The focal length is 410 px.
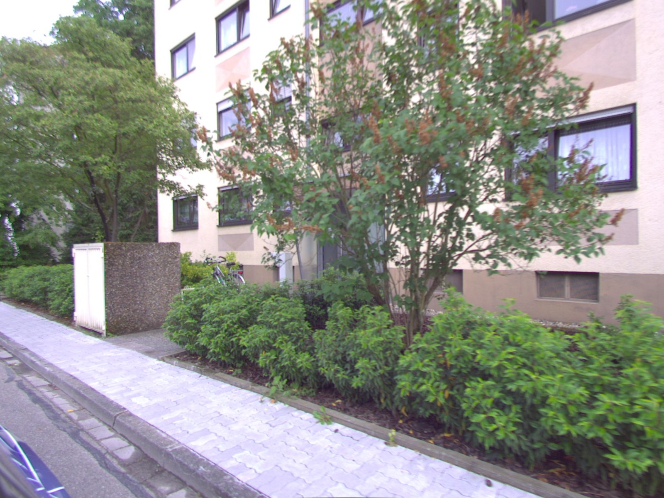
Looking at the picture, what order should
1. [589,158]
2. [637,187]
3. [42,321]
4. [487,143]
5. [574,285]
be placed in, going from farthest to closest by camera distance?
[42,321], [574,285], [637,187], [589,158], [487,143]

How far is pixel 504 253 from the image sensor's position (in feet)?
10.3

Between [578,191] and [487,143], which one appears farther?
[578,191]

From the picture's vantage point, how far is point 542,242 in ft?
9.78

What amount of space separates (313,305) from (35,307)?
325 inches

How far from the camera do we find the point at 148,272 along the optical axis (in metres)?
7.48

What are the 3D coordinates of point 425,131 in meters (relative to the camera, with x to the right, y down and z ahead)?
(0.61, -0.74, 2.64)

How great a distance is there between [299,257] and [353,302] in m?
3.18

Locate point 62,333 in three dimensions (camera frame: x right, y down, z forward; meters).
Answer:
(-4.78, 1.46, 7.61)

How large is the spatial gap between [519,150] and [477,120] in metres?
0.65

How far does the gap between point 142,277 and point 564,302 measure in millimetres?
7103

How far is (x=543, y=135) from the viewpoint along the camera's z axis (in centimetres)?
322

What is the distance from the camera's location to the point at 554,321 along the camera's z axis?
6.59 metres

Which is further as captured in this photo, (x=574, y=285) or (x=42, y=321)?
(x=42, y=321)

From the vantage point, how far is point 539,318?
6.79m

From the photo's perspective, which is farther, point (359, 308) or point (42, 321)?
point (42, 321)

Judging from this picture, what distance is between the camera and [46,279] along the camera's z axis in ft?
32.7

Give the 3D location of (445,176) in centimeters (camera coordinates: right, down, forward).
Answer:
(83, -51, 297)

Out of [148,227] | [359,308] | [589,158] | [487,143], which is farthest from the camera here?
[148,227]

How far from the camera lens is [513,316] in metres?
7.08

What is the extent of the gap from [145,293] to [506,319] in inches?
248

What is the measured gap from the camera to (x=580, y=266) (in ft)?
20.8

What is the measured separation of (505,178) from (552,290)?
4519mm
